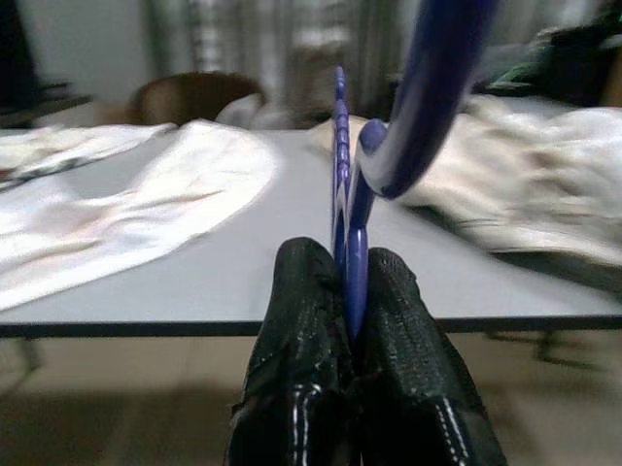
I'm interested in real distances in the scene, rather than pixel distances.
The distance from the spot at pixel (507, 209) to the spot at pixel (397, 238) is 11.4 centimeters.
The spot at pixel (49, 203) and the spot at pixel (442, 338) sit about 41.6 centimeters from each other.
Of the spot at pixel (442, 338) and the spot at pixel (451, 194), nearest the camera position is the spot at pixel (442, 338).
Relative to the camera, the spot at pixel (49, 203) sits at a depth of 37.2 centimeters.
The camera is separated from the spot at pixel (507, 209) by 39.5 centimeters.
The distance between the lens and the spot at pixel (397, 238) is 42.5 centimeters.
